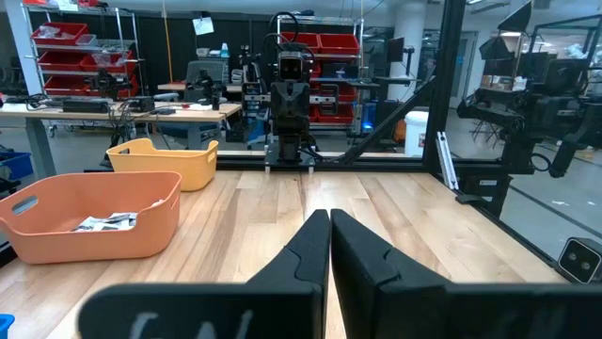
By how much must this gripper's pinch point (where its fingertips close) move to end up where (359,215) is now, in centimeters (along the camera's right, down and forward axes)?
(9.1, 5.8, 43.9)

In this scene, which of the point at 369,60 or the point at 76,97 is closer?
the point at 76,97

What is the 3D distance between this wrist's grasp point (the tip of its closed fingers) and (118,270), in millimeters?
379

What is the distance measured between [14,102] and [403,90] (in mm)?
3813

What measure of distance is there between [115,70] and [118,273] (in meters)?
4.193

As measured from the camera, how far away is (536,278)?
1.280ft

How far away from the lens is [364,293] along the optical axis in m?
0.068

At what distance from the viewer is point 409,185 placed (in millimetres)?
691

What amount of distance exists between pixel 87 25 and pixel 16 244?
4577mm

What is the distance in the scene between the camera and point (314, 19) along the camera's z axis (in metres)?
4.365

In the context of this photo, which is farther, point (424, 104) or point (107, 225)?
point (424, 104)

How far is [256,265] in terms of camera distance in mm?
402

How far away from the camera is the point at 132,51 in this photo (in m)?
4.103

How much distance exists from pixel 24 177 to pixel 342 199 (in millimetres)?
3623

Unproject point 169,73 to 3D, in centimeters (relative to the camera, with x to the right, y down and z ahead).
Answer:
(-189.7, -139.8, 429.7)

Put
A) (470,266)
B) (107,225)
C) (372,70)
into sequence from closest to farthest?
(470,266) < (107,225) < (372,70)

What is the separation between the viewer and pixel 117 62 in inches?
147.20

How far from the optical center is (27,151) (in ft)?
10.395

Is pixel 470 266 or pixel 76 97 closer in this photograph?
pixel 470 266

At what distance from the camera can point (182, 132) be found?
91.95 inches

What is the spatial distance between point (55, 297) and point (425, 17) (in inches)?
192.87

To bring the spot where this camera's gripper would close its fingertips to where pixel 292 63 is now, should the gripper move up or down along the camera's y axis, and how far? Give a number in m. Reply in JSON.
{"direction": "up", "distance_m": 0.225}

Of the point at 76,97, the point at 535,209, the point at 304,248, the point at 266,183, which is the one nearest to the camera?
the point at 304,248

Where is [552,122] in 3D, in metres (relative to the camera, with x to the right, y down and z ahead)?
(0.585, -0.116, 0.707)

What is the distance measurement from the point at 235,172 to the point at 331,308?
479mm

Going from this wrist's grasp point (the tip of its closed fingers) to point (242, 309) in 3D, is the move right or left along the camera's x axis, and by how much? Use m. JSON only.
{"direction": "left", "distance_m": 0.017}

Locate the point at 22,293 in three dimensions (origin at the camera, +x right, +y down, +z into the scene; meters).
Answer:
(-0.316, 0.136, 0.339)
